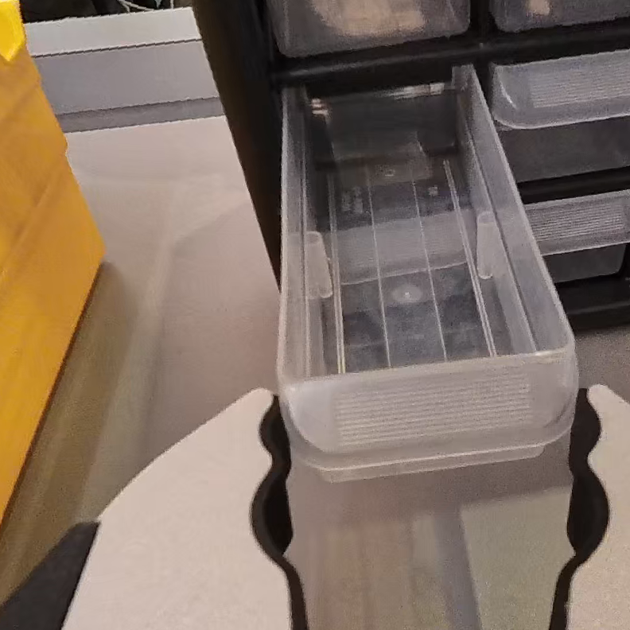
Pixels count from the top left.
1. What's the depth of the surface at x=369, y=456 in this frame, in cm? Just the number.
11.7
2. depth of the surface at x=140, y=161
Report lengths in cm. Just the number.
41.4
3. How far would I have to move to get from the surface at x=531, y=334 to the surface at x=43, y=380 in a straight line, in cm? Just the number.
20.5
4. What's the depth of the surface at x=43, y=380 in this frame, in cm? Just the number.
27.2
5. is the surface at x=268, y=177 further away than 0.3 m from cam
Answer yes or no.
no
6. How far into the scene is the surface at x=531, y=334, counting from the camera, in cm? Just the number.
13.2
